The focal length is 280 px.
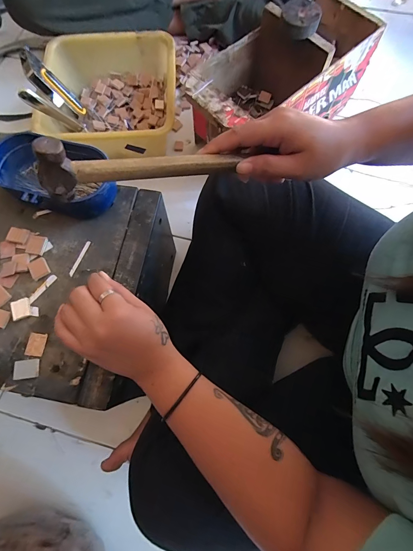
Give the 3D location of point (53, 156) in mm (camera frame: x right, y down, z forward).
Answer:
(-105, -82, 195)

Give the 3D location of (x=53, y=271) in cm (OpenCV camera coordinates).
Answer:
(-19.1, -0.5, 35.4)

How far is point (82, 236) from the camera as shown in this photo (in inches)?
14.56

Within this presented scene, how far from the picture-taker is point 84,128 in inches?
23.01

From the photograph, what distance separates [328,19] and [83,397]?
785mm

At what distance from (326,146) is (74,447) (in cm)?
56.6

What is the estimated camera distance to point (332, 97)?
58.7 cm

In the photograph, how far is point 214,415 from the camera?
26.4 centimetres

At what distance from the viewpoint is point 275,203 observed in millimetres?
391

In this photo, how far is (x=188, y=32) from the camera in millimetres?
749

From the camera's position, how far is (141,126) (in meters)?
0.65

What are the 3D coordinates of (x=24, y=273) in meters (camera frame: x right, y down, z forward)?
(-0.226, -0.003, 0.352)

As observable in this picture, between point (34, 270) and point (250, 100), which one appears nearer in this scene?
point (34, 270)

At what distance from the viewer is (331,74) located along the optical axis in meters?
0.51

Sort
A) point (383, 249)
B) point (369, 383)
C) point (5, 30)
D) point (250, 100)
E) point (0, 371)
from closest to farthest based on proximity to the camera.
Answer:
point (369, 383), point (383, 249), point (0, 371), point (250, 100), point (5, 30)

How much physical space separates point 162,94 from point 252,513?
2.484 ft

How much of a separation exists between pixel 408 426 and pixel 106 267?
0.33 metres

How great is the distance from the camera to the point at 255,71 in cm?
59.2

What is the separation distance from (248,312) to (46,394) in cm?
28.7

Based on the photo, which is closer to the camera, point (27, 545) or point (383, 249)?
point (383, 249)

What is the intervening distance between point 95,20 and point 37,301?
27.27 inches

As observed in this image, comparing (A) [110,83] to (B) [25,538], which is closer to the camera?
(B) [25,538]

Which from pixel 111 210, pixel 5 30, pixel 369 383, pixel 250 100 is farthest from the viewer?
pixel 5 30
